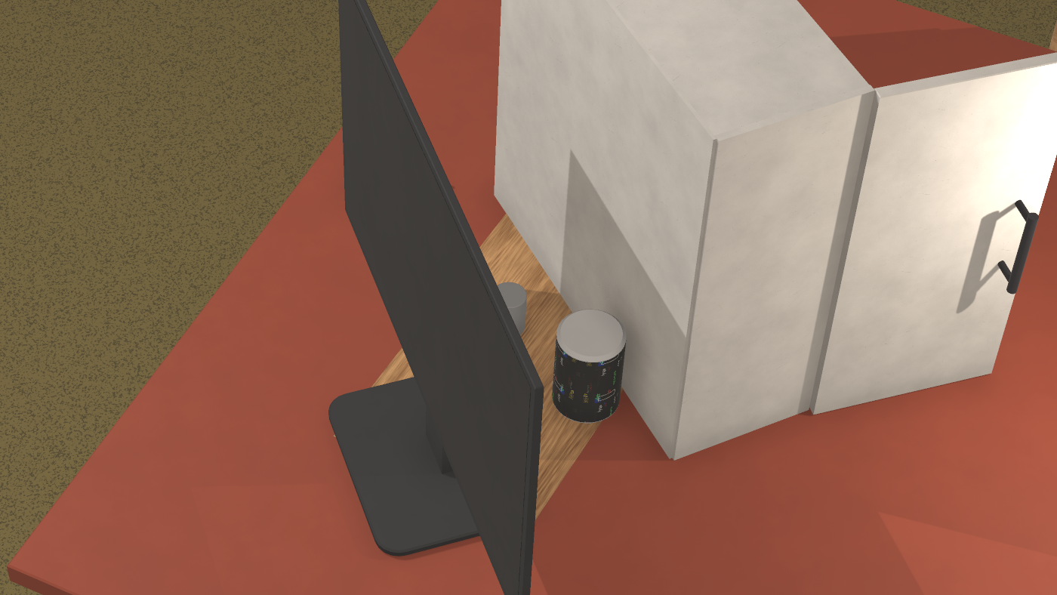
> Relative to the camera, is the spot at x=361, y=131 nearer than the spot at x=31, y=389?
yes
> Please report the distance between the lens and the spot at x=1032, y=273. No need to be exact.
It's roughly 2.6 m from the lens.
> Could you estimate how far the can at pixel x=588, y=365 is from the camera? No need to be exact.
About 2.3 m.
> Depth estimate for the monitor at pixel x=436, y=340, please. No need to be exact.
Roughly 2.2 m from the viewpoint.
